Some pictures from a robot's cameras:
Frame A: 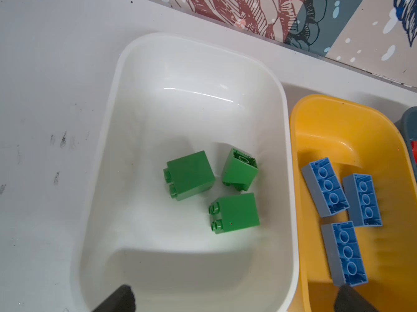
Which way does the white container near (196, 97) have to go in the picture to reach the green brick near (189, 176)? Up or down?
Down.

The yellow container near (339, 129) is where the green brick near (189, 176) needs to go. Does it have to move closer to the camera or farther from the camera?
Farther.

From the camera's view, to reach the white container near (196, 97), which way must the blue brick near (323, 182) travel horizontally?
Left.

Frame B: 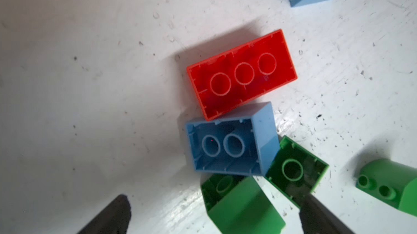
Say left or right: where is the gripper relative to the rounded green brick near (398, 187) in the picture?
Left.

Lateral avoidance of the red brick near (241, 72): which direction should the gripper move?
Left.

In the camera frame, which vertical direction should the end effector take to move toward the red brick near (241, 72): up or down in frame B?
Up.

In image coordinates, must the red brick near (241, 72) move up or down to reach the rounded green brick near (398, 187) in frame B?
Down.

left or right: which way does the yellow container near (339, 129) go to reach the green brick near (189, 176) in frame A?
Left.

